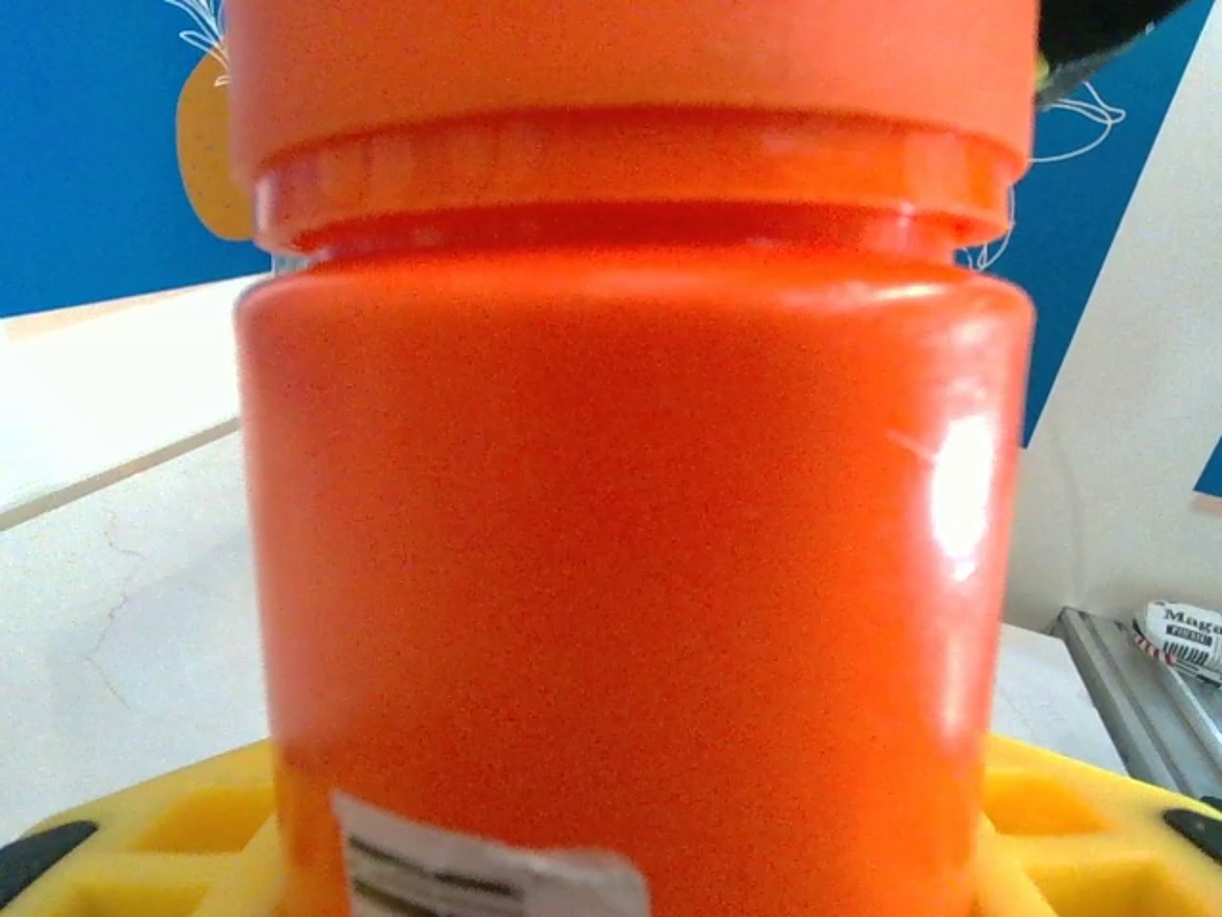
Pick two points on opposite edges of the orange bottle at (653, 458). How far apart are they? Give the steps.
Physical span ≈ 5.5 cm
Endpoints: (249, 458), (1014, 458)
Span in the image = 1014 − 249 = 765 px
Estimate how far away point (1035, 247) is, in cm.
54.9
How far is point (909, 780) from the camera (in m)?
0.05
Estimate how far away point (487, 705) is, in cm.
5.0
